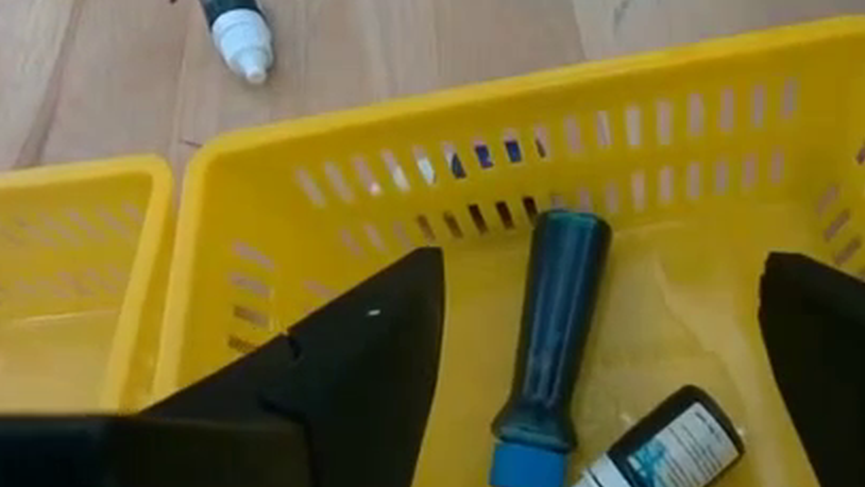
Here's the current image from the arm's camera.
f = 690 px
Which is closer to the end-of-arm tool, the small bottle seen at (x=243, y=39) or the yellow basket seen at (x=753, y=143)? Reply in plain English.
The yellow basket is closer.
